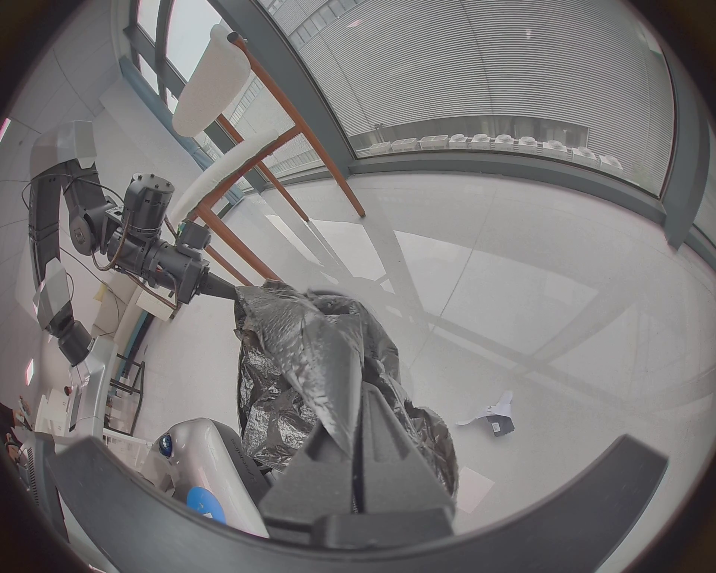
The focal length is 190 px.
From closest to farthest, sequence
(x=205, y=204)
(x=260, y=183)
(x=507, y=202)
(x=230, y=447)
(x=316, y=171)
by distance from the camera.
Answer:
1. (x=230, y=447)
2. (x=205, y=204)
3. (x=507, y=202)
4. (x=316, y=171)
5. (x=260, y=183)

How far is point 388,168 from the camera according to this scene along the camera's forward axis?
2.797 feet

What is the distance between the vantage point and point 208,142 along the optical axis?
5.522 feet

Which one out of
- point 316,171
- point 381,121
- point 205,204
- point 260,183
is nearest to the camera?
point 205,204

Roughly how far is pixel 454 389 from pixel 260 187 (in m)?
2.414

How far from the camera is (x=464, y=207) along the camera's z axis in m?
0.531

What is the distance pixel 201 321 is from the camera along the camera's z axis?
0.955 meters

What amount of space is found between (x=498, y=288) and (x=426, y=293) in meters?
0.165

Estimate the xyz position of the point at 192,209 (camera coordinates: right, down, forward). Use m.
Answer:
(-0.323, -0.153, 0.294)

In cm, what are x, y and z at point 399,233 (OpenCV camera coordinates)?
(14.0, -17.3, 59.5)

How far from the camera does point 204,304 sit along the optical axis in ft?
3.494

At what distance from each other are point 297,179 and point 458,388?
5.542 feet

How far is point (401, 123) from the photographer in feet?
2.248

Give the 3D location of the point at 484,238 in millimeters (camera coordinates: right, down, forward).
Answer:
(341, -129, 445)

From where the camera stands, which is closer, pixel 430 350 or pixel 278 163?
pixel 430 350

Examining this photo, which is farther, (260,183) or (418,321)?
(260,183)

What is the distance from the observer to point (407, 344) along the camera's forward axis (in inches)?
15.74

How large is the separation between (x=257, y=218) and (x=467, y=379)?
1697 mm

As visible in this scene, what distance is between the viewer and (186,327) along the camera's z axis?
1.043 m

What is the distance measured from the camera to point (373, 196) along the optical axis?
79.3 cm

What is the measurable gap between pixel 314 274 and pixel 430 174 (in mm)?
636

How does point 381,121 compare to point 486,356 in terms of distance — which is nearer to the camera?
point 486,356

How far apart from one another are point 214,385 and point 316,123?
129.8 centimetres
